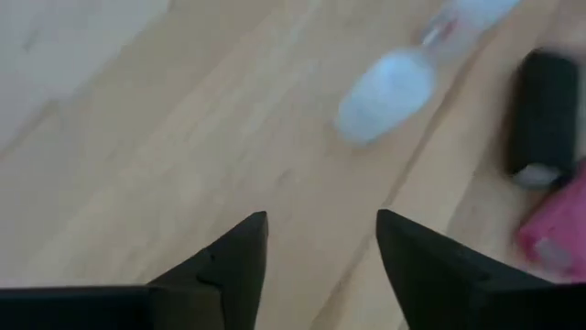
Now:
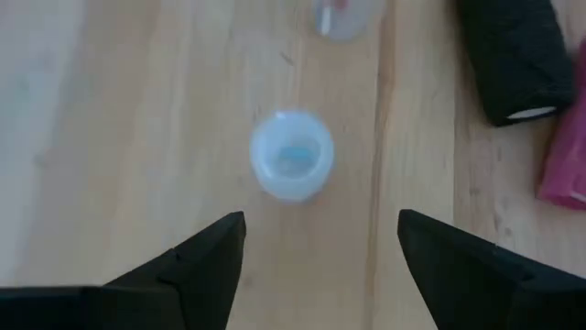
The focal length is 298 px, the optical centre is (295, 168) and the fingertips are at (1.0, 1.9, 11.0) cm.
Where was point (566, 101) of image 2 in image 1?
[568, 173]
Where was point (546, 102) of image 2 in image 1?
[556, 162]
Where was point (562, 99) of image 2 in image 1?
[566, 167]
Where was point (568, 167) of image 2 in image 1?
[548, 220]
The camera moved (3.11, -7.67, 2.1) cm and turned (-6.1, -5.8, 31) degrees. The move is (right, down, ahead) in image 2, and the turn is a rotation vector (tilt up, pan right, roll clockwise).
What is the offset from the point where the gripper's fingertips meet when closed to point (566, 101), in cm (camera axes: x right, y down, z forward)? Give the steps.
In image 1: (568, 173)
Lens distortion: small
Corrected for the turn = (568, 173) rotated by (6.1, 5.8, -31) degrees = (586, -29)
Disparity in y = -29 - 101 = -130 px
Pixels from centre = -29 - 168 = -197 px
Depth = (focal length * move down - pixels from centre * move ahead) / disparity = (298 * (-7.67) - (-197) * 2.1) / (-130) = (-2285.66 - (-413.7)) / (-130) = -1871.96 / (-130) = 14.4 cm
Right of the camera: about 13.3 cm
Down from the camera: about -3.3 cm
From the fingertips = (right, down, depth) - fingertips = (13.3, -3.3, 14.4) - (1.0, 1.9, 11.0) = (12.3, -5.2, 3.4) cm
Between the fingers? no
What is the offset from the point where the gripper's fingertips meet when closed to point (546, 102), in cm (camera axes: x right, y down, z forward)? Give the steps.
In image 1: (556, 162)
Lens distortion: small
Corrected for the turn = (556, 162) rotated by (6.1, 5.8, -31) degrees = (568, -32)
Disparity in y = -32 - 102 = -134 px
Pixels from centre = -32 - 168 = -200 px
Depth = (focal length * move down - pixels from centre * move ahead) / disparity = (298 * (-7.67) - (-200) * 2.1) / (-134) = (-2285.66 - (-420)) / (-134) = -1865.66 / (-134) = 13.9 cm
Right of the camera: about 11.9 cm
Down from the camera: about -3.2 cm
From the fingertips = (right, down, depth) - fingertips = (11.9, -3.2, 13.9) - (1.0, 1.9, 11.0) = (10.9, -5.1, 2.9) cm
Between the fingers? no
